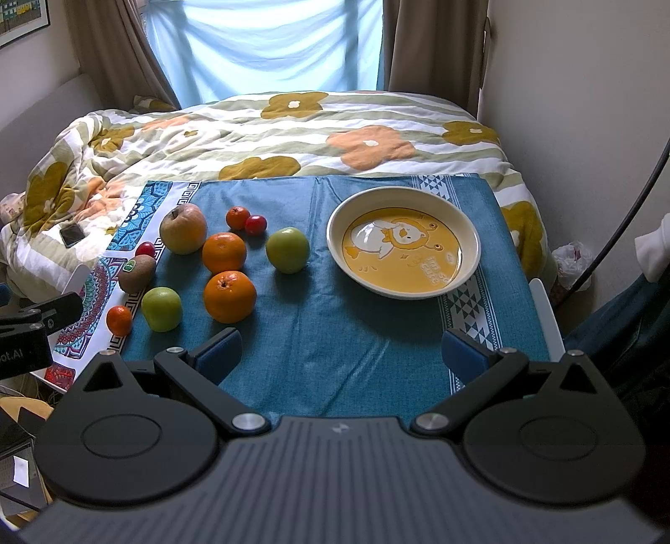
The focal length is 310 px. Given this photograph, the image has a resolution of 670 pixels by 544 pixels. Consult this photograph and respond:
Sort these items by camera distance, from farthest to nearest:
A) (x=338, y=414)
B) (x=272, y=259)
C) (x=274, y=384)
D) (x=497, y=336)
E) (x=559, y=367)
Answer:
(x=272, y=259)
(x=497, y=336)
(x=274, y=384)
(x=338, y=414)
(x=559, y=367)

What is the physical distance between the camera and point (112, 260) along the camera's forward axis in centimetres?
40.9

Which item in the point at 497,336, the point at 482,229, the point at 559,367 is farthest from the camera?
the point at 482,229

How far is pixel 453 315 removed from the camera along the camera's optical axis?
34.4cm

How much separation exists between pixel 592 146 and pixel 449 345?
94.1cm

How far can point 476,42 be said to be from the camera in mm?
1112

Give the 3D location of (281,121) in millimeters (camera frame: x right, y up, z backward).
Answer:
(-221, 527, -1116)

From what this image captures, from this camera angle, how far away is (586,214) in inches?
28.29

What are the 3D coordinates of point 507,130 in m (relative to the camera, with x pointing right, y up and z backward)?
(0.732, 0.550, -1.134)

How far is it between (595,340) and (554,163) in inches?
29.14

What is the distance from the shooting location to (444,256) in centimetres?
39.6

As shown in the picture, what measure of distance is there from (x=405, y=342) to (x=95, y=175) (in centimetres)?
122.8

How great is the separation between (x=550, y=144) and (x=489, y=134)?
0.243m

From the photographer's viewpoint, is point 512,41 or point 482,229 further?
point 512,41

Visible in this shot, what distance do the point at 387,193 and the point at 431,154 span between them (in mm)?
585

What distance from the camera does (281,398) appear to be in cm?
28.1

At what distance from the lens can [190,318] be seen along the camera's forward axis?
13.60 inches

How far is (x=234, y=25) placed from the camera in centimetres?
123.6

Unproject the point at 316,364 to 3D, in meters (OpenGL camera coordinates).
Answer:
(-0.023, -0.110, -0.308)

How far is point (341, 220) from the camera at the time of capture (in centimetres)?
42.4

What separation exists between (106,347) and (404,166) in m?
0.861

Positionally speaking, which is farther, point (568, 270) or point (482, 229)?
point (568, 270)

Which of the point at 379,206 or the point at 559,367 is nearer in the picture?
the point at 559,367
